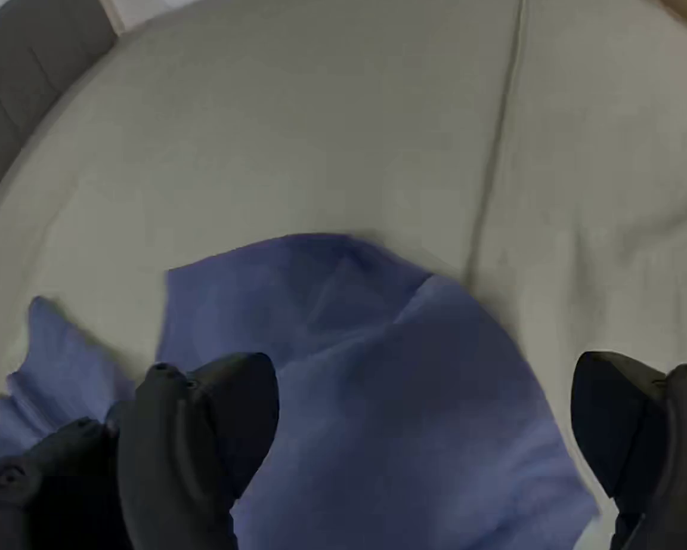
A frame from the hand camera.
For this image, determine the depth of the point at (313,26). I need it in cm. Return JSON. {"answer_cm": 36.8}
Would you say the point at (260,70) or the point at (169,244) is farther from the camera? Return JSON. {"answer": "point at (260,70)"}
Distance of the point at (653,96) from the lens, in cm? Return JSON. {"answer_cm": 18.8}
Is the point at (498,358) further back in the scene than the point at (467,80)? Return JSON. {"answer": false}
